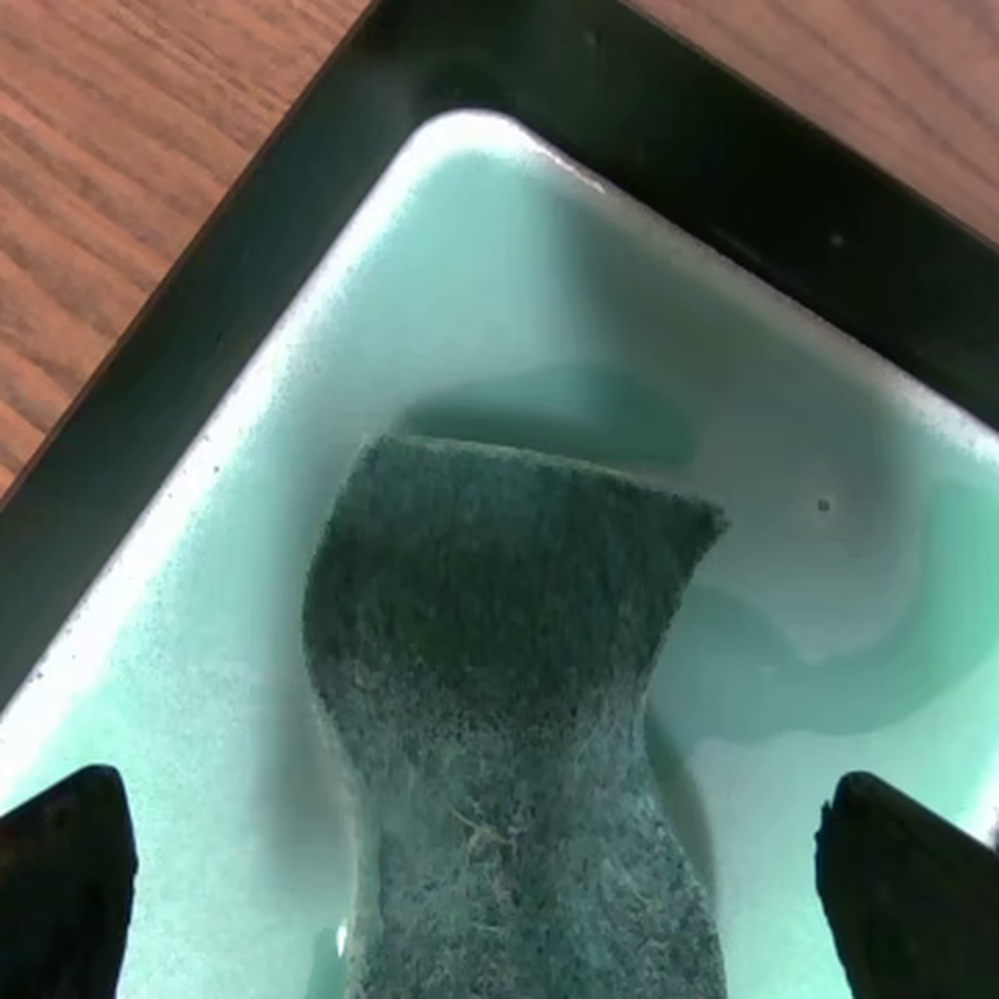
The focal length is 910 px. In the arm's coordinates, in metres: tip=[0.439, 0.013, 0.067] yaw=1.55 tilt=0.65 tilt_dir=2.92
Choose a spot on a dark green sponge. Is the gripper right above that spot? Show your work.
Dark green sponge: pixel (514, 697)
Spot straight below the gripper: (431, 772)
Offset right in the picture ≈ 0.012 m
Offset up in the picture ≈ 0.011 m
Picture right, in the arm's axes = (cos(yaw), sin(yaw)) = (cos(1.55), sin(1.55)) = (0.021, 1.000)
Picture up, in the arm's axes = (-sin(yaw), cos(yaw)) = (-1.000, 0.021)
Move = offset right × picture right + offset up × picture up = 0.012 × (0.021, 1.000) + 0.011 × (-1.000, 0.021) = (-0.011, 0.012) m
New position = tip + move = (0.439, 0.013) + (-0.011, 0.012) = (0.428, 0.025) m
Distance to move = √((-0.011)² + 0.012²) = 0.016 m
Lined up (within 0.02 m)? 0.016 < 0.02, so yes
